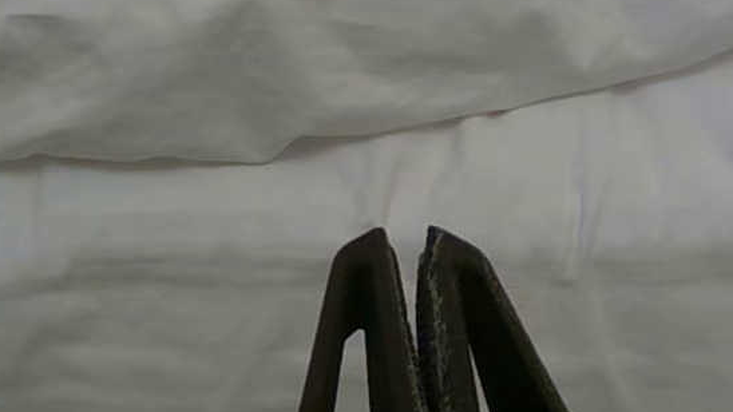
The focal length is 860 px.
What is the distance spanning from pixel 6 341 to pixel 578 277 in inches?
8.49

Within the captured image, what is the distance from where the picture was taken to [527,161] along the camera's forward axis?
0.318 m

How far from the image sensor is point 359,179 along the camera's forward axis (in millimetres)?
313

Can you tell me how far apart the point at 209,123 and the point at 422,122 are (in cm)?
7.6

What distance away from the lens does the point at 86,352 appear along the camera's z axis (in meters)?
0.325

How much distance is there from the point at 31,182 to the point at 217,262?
7.4 centimetres

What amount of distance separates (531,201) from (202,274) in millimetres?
122

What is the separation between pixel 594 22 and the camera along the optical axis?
31.4 cm

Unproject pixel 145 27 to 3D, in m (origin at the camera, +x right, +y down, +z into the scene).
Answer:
(-0.072, -0.057, 0.283)

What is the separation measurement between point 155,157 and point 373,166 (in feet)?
0.256

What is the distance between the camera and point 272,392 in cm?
33.1

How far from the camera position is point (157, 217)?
0.309 metres

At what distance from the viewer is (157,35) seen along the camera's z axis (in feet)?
0.933

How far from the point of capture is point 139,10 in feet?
0.927

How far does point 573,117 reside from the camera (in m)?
0.326

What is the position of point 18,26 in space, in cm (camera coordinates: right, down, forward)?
(-11.3, -5.8, 28.2)

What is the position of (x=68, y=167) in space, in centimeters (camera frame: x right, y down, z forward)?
(-10.9, -1.3, 31.3)

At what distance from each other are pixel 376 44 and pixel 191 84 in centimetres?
6.4
